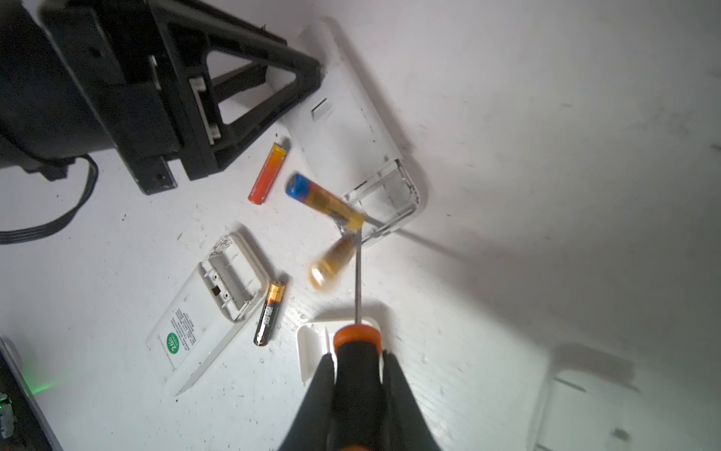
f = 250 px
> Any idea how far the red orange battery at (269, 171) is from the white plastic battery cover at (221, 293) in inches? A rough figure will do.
roughly 3 inches
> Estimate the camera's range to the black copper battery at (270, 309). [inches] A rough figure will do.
roughly 7 inches
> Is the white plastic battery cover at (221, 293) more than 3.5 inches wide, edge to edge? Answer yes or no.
no
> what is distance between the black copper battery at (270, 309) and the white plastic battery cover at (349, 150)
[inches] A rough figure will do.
roughly 4 inches
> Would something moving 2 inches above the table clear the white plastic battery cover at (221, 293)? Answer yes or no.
yes
